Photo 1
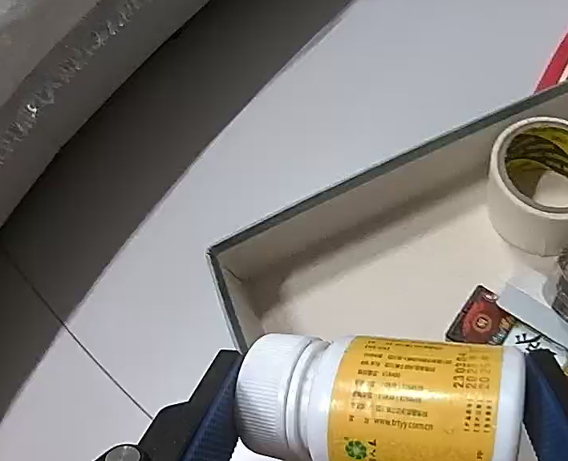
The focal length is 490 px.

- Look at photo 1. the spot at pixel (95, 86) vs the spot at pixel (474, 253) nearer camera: The spot at pixel (474, 253)
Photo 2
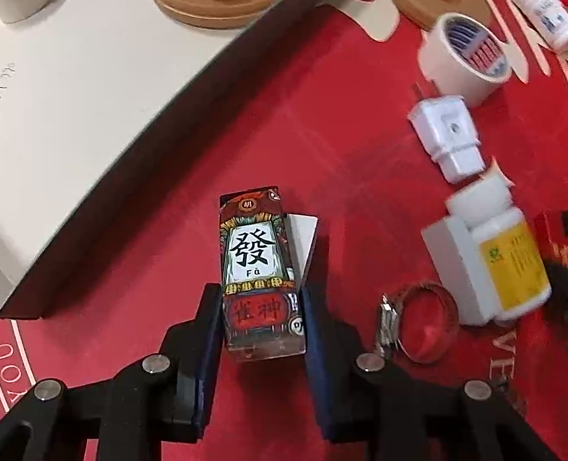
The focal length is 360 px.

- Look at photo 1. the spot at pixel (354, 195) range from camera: 186 mm
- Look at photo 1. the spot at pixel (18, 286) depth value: 821 mm
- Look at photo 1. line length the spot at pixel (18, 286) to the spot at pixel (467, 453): 913 mm
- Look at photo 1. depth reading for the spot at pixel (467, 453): 81 mm
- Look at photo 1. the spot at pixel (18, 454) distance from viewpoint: 685 mm
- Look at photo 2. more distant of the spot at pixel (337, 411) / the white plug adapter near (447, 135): The white plug adapter near (447, 135)
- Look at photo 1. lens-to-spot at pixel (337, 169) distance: 744 mm
